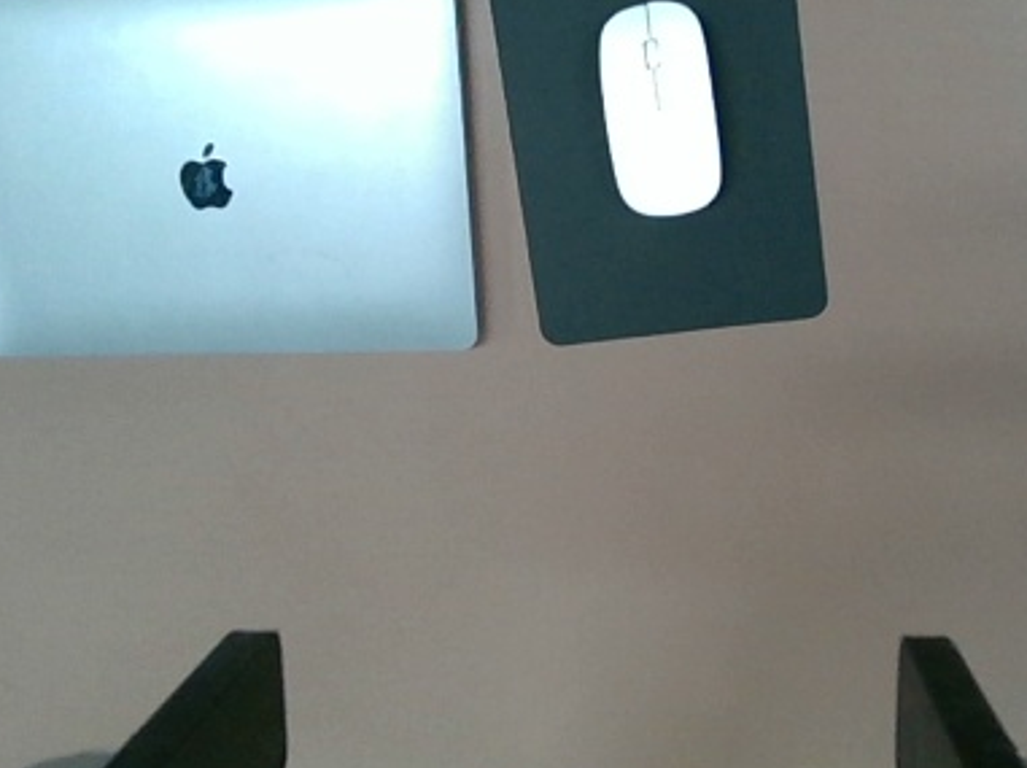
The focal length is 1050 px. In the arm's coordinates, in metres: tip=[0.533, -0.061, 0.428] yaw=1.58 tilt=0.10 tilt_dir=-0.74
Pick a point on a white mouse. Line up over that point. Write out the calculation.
White mouse: pixel (656, 74)
Spot straight below the gripper: (690, 281)
Error right in the picture ≈ -0.016 m
Error up in the picture ≈ 0.113 m
Picture right, in the arm's axes = (cos(yaw), sin(yaw)) = (cos(1.58), sin(1.58)) = (-0.009, 1.000)
Picture up, in the arm's axes = (-sin(yaw), cos(yaw)) = (-1.000, -0.009)
Move = error right · picture right + error up · picture up = -0.016 · (-0.009, 1.000) + 0.113 · (-1.000, -0.009) = (-0.113, -0.017) m
Target = tip + move = (0.533, -0.061) + (-0.113, -0.017) = (0.420, -0.078) m
Distance to move = √((-0.113)² + (-0.017)²) = 0.114 m
Lined up already (within 0.02 m)? 0.114 ≥ 0.02, so no
